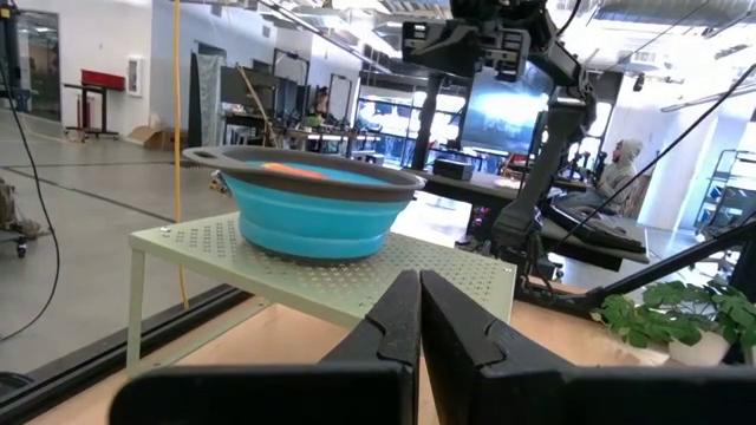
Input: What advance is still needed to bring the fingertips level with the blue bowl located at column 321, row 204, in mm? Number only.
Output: 180
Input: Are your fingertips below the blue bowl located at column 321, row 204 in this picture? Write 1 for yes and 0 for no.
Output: 1
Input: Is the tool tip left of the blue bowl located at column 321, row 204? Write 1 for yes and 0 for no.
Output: 0
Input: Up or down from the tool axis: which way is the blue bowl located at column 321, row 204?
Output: down
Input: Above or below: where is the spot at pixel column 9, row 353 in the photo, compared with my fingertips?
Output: below
